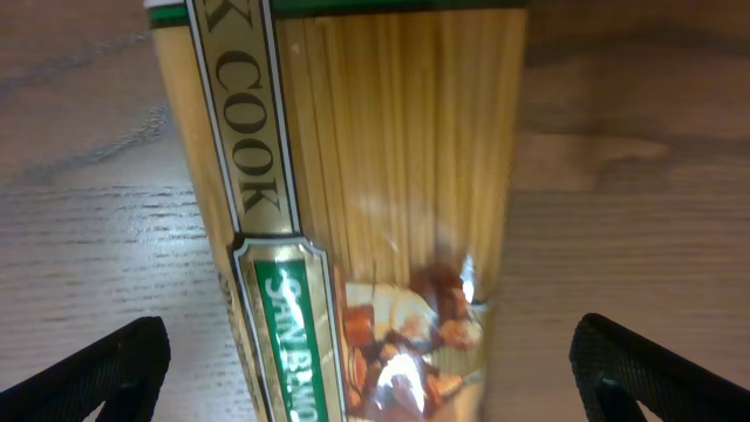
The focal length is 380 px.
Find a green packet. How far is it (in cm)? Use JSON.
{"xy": [345, 97], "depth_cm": 7.8}
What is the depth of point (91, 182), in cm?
11.5
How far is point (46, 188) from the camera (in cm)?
11.6
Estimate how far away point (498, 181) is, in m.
0.093
